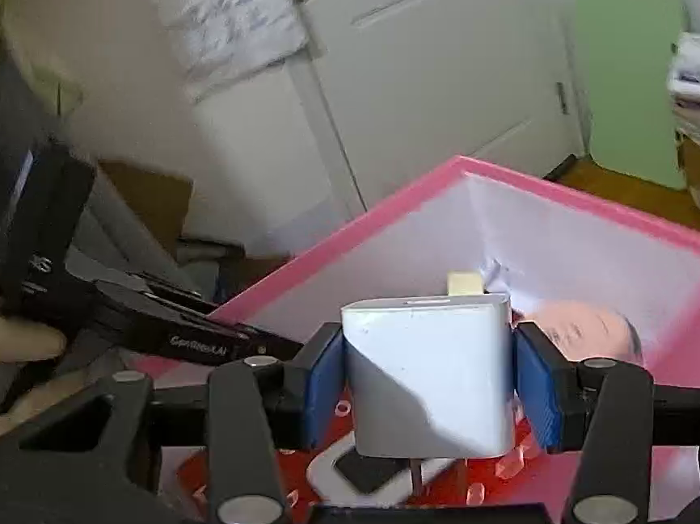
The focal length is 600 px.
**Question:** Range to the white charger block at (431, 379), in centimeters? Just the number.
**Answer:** 11.9

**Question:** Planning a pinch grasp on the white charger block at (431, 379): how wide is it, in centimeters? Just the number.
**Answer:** 3.4

